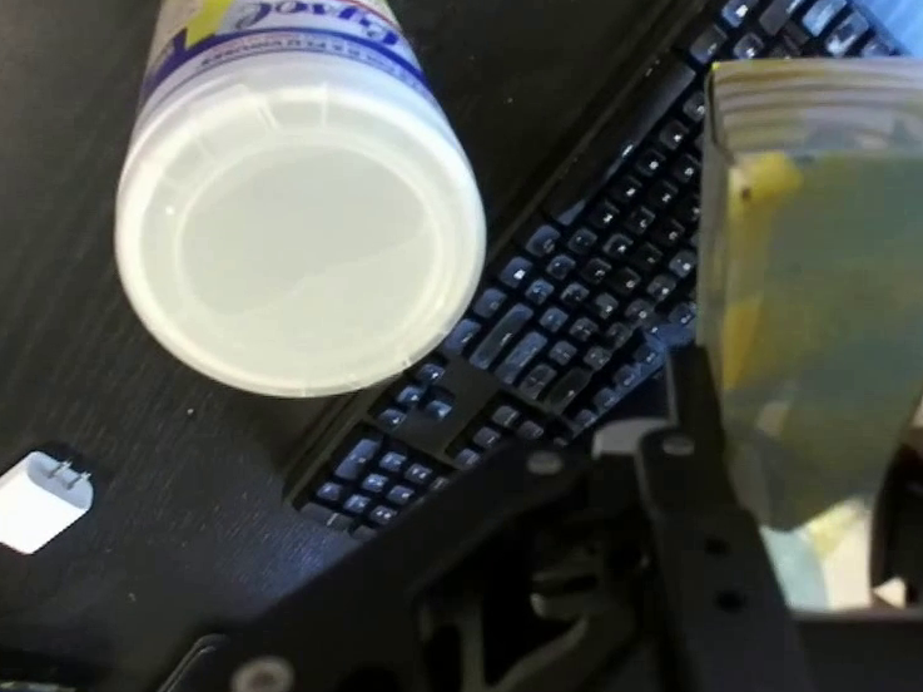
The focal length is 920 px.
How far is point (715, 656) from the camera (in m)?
0.08
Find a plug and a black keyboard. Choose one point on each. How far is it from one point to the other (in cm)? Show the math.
Plug: at (34, 499), depth ≈ 50.9 cm
Black keyboard: at (579, 315), depth ≈ 53.4 cm
Gap across the image ≈ 31.9 cm
Depth gap = 53.4 - 50.9 = 2.5 cm
Total distance = √(gap across the image² + depth gap²) = √(31.9² + 2.5²) = 32.0 cm
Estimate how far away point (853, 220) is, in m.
0.13
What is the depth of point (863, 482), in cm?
12.4
